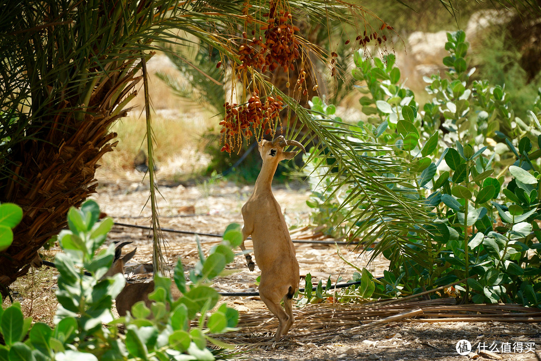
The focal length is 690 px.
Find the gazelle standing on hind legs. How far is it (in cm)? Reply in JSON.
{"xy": [272, 236], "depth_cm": 413.5}
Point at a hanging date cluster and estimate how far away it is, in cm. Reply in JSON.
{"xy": [249, 119], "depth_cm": 387.4}
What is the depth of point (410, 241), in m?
4.643
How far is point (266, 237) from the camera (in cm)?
413.5
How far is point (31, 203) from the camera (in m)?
4.302
